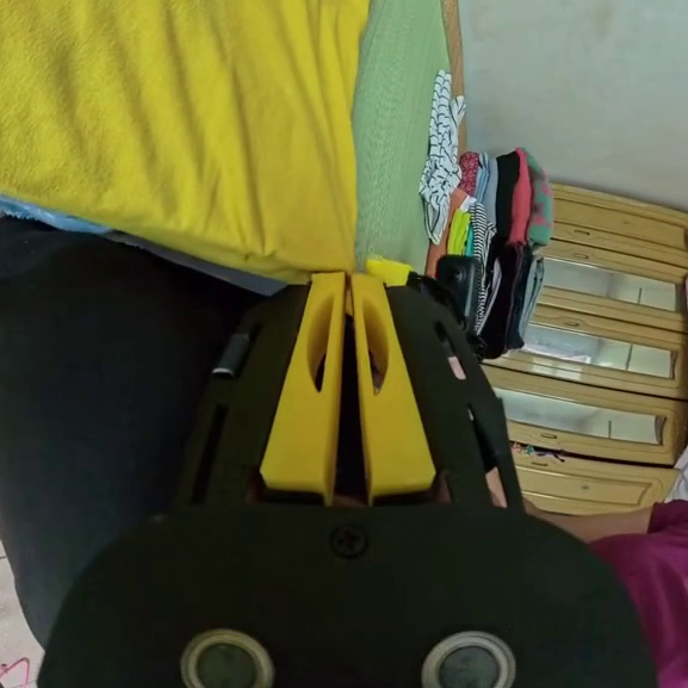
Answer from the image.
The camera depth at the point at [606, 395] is 1.6 meters.
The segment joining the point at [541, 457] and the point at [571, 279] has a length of 1.0 meters.
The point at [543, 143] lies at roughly 1.4 meters from the camera.
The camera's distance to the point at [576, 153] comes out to 1.4 meters.
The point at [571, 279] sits 1.7 meters from the camera.
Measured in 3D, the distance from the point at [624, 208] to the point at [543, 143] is 0.7 meters.
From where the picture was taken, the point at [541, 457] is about 1.7 meters away.
